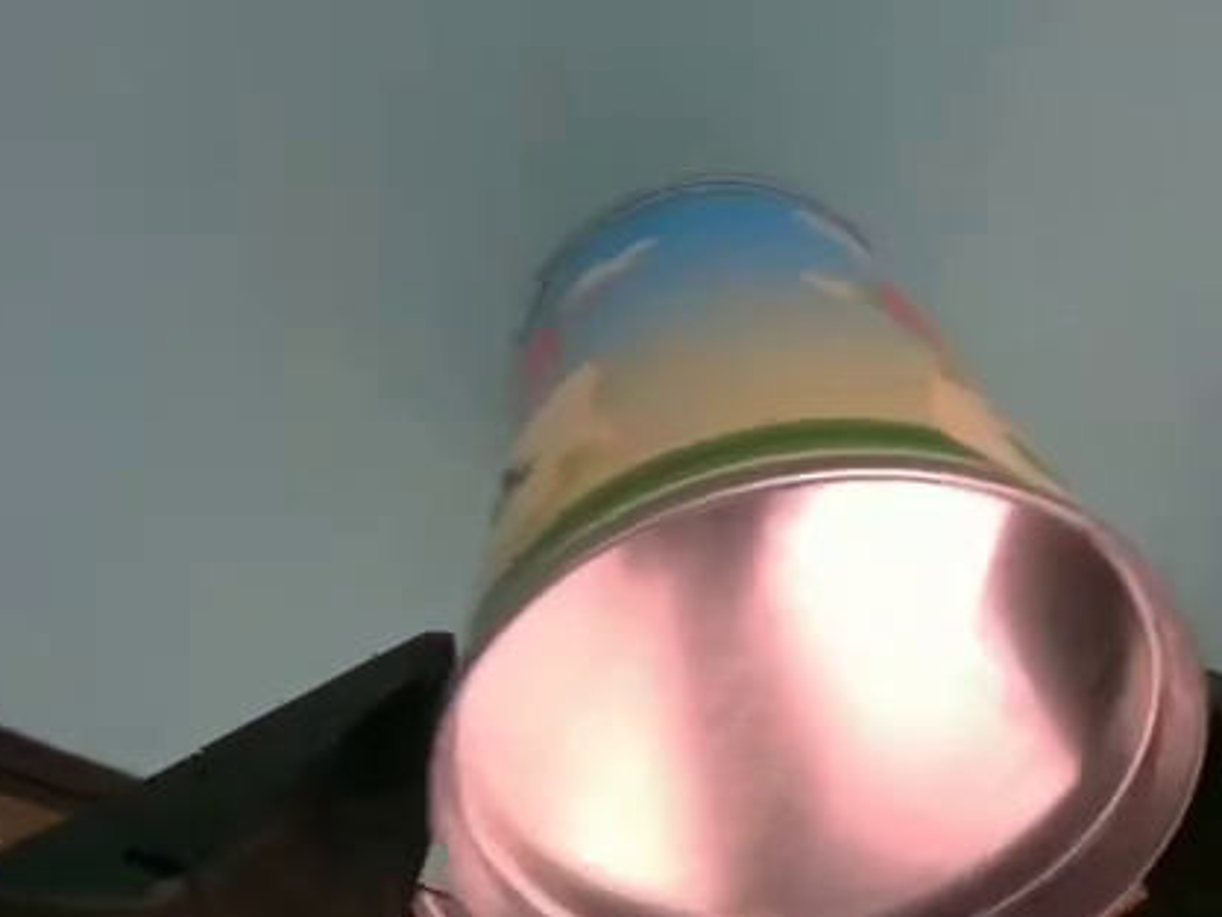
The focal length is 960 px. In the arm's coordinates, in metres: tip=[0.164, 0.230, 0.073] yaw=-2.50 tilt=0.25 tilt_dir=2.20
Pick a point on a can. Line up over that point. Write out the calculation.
Can: at (827, 728)
Spot straight below the gripper: (794, 690)
Error right in the image ≈ 0.000 m
Error up in the image ≈ 0.014 m, ignoring height (the point only appears below the landing spot because of the viewpoint)
Image right, in the arm's axes = (cos(yaw), sin(yaw)) = (cos(-2.50), sin(-2.50)) = (-0.801, -0.598)
Image up, in the arm's axes = (-sin(yaw), cos(yaw)) = (0.598, -0.801)
Move = error right * image right + error up * image up = 0.000 * (-0.801, -0.598) + 0.014 * (0.598, -0.801) = (0.008, -0.011) m
Target = tip + move = (0.164, 0.230) + (0.008, -0.011) = (0.172, 0.219) m
Length of the move = sqrt(0.008^2 + (-0.011)^2) = 0.014 m
Lined up already (within 0.02 m)? 0.014 < 0.02, so yes
